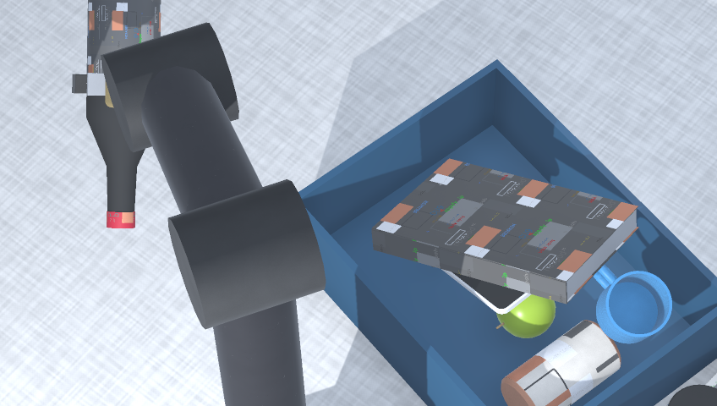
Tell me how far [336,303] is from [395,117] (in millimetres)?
260

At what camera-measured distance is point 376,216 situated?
2.612 m

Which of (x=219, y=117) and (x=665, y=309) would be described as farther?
(x=665, y=309)

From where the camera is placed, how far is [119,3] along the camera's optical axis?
7.659ft

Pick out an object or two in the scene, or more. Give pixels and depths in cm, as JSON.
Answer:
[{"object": "can", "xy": [564, 369], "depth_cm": 243.3}, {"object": "book", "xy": [506, 230], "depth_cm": 240.8}]

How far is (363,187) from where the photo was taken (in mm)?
2568

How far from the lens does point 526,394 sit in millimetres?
2418

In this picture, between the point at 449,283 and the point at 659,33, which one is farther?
the point at 659,33

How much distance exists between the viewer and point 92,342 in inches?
99.76

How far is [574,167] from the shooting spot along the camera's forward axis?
2551 mm

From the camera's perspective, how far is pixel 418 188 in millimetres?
2497

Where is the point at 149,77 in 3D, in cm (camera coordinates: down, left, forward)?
(-11.3, 18.9, 204.7)

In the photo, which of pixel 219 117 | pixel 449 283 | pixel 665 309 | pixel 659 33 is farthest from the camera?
pixel 659 33

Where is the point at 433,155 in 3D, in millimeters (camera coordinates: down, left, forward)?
(-55, -87, 2629)

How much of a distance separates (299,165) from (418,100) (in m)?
0.166

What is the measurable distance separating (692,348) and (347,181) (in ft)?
1.388

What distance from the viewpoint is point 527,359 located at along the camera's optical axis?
2513mm

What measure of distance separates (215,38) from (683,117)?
803mm
